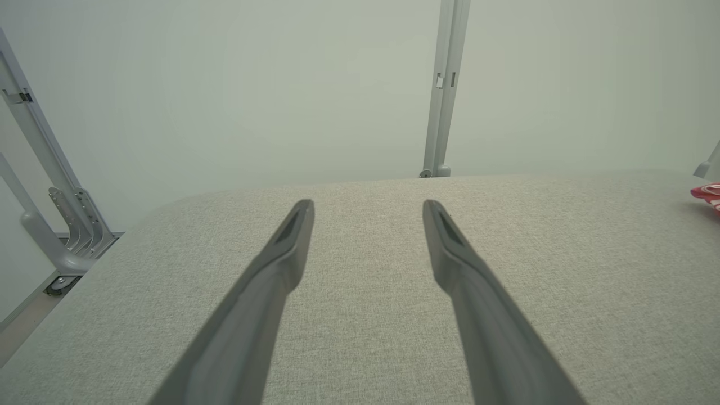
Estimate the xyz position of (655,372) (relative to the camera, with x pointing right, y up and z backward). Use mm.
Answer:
(237, -145, -203)

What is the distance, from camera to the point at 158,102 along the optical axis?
65.1 centimetres

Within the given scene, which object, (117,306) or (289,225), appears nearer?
(289,225)

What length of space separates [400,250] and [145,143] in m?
0.74

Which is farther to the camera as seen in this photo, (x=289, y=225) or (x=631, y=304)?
(x=631, y=304)

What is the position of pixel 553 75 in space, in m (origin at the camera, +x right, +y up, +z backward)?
(0.505, 0.306, -0.703)

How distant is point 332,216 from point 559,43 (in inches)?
28.70

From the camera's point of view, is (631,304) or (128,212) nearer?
(631,304)

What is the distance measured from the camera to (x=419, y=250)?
318 mm

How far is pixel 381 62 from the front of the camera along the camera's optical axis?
0.65m

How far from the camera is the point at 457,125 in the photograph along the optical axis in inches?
29.85

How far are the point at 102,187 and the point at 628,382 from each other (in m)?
1.09

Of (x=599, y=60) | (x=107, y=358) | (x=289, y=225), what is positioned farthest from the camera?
(x=599, y=60)

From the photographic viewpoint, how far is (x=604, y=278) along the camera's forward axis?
0.916 feet

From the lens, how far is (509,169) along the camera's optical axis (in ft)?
2.75

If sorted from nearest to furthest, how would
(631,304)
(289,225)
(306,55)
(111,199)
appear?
(289,225) < (631,304) < (306,55) < (111,199)

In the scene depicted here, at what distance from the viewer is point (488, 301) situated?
6.7 cm

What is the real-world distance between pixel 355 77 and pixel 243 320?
2.216ft

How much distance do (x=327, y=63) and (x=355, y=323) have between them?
582 millimetres

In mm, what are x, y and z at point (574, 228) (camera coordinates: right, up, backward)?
(277, -46, -350)

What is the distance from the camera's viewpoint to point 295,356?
0.727ft

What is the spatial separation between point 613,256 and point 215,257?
0.46m

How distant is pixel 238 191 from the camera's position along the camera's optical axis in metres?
0.47
